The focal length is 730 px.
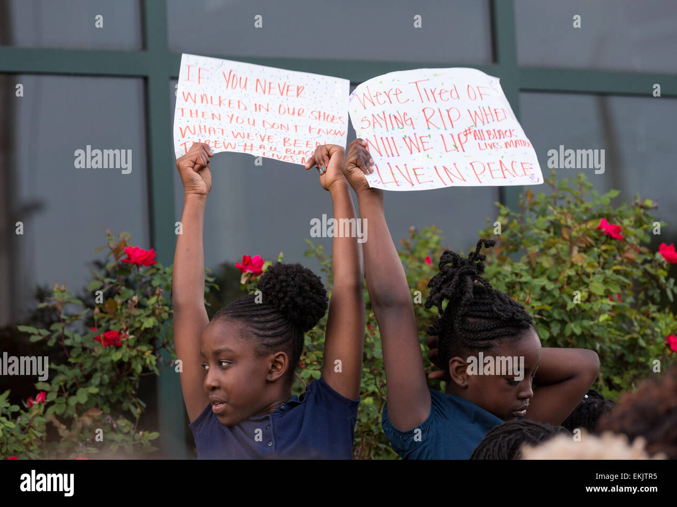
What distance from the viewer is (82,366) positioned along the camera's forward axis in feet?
10.2

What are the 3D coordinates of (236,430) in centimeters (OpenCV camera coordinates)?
(-29, 51, 208)

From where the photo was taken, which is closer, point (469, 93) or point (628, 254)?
point (469, 93)

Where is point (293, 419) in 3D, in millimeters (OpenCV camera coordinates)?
(-128, 477, 2086)

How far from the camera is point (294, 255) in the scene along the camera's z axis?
3.68 m

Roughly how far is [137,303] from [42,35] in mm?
1434

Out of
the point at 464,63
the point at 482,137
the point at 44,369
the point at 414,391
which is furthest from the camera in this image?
the point at 464,63

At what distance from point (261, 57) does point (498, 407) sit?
2372 millimetres

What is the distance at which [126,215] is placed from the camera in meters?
3.52

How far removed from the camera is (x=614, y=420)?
101cm

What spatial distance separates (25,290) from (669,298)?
3.15 m

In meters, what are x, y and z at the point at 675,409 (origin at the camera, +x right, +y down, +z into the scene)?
(0.45, 0.21, 0.96)

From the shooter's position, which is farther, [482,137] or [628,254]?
[628,254]

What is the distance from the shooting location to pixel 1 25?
3.44 metres

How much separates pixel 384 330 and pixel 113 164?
1.98 meters

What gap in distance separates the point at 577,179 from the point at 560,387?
1569mm

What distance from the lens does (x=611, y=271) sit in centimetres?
326

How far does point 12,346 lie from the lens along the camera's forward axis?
3.32 meters

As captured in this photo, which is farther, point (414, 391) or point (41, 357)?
point (41, 357)

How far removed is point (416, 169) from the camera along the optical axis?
2.32 m

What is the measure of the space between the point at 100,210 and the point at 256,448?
1.89m

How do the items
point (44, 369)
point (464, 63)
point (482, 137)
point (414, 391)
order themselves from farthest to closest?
point (464, 63)
point (44, 369)
point (482, 137)
point (414, 391)

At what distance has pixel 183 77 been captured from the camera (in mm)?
2408
